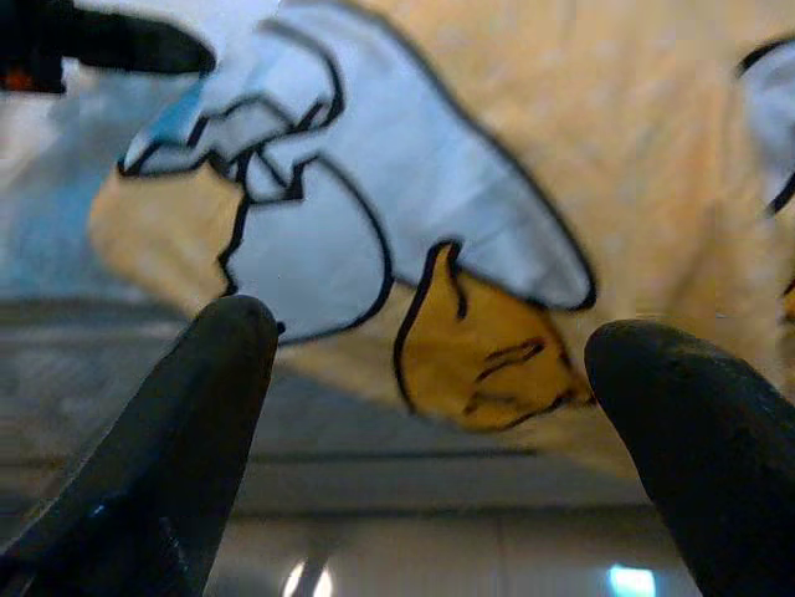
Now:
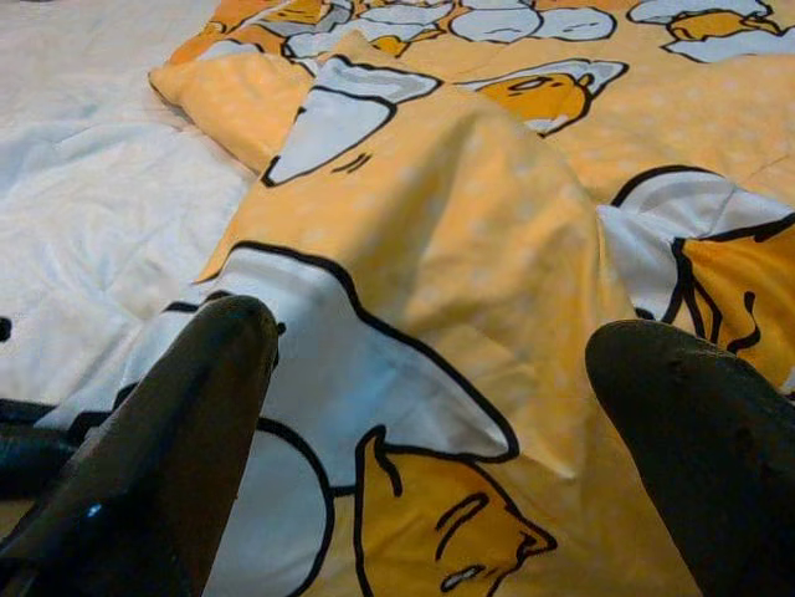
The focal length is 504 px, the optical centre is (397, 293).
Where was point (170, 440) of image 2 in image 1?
on the gripper
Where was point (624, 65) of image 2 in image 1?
out of view
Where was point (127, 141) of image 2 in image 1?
out of view
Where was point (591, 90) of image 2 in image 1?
out of view
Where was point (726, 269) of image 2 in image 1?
out of view
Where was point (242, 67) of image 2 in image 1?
out of view
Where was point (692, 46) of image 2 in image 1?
out of view
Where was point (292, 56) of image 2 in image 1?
out of view
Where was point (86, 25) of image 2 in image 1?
out of view
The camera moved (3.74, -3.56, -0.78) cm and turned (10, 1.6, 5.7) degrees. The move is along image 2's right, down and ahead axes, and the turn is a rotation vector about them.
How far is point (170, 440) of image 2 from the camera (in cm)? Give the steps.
Same point in image 1: it moves with the camera, so can't triangulate
Estimated depth ≈ 6.3 cm
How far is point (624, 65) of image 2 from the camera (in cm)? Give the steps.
Same point in image 1: out of view, so can't triangulate
Estimated depth ≈ 46.9 cm
